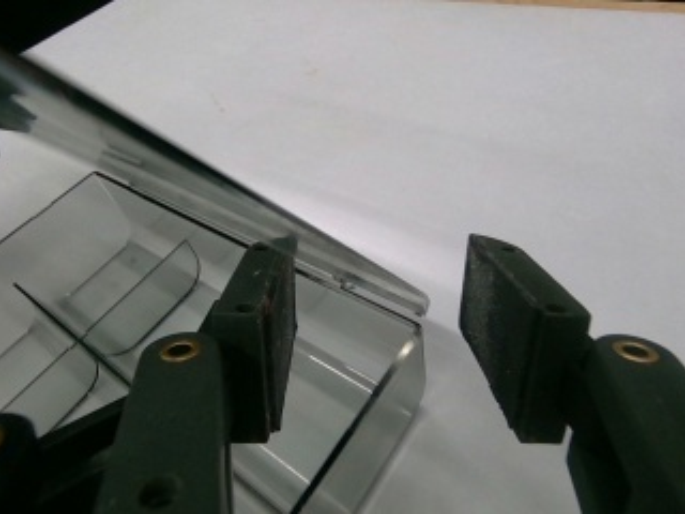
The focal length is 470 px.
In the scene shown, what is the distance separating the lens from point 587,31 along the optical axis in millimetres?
299

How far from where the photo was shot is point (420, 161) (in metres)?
0.25

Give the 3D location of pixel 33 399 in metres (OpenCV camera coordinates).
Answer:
(-0.133, 0.061, 0.197)

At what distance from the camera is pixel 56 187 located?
31.2 centimetres

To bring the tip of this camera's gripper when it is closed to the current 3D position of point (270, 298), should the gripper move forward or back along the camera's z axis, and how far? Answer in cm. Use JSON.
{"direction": "back", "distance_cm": 3.2}

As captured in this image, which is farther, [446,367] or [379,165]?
[379,165]

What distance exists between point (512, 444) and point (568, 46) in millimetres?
255

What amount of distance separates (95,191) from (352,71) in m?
0.19

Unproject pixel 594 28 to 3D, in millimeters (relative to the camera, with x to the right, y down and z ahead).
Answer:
(162, -147, 299)

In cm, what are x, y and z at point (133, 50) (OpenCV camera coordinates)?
(-19.6, -19.4, 43.3)

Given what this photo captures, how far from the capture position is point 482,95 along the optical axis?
276 mm

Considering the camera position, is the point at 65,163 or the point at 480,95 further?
the point at 65,163

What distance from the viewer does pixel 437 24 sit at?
1.127ft

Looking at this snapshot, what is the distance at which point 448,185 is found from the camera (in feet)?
0.76

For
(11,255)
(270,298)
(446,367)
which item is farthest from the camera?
(11,255)

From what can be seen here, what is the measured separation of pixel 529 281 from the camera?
3.25 inches

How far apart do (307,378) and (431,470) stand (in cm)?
5.6

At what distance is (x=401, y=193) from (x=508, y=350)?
0.522ft

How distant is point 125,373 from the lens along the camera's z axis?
19.5 centimetres

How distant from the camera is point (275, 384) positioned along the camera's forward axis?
78 millimetres

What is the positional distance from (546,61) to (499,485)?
25.1 cm

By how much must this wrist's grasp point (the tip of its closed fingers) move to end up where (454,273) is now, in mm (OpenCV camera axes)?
(39, -2, 85)

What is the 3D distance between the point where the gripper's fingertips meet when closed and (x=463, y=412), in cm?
7.3

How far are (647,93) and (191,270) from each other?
0.26m

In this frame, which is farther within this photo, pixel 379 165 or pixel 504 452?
pixel 379 165

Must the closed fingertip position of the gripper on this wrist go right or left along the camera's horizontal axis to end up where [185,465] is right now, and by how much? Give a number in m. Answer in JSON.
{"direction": "left", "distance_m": 0.026}

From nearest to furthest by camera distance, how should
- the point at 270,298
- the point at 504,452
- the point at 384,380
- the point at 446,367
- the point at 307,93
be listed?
the point at 270,298, the point at 384,380, the point at 504,452, the point at 446,367, the point at 307,93
